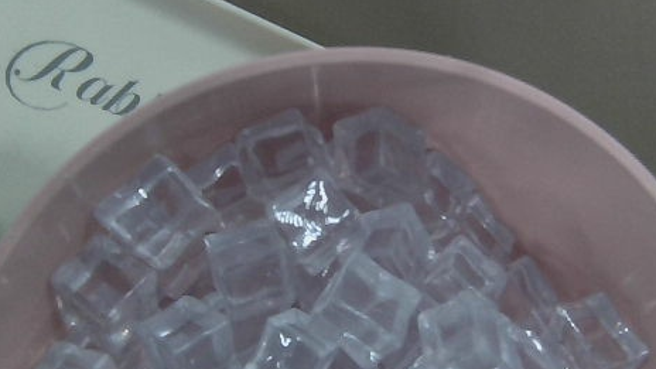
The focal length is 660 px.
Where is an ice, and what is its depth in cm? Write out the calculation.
Location: (157, 212)
Edge pixels: (125, 242), (193, 185)
Span in the image = √((193 - 125)² + (242 - 185)²) = 89 px
Real span ≈ 2.4 cm
Distance from the camera = focal length · real span / span in the image = 660 · 2.4 / 89 = 17.8 cm
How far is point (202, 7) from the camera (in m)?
0.240
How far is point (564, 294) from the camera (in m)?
0.224
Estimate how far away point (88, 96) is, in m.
0.243
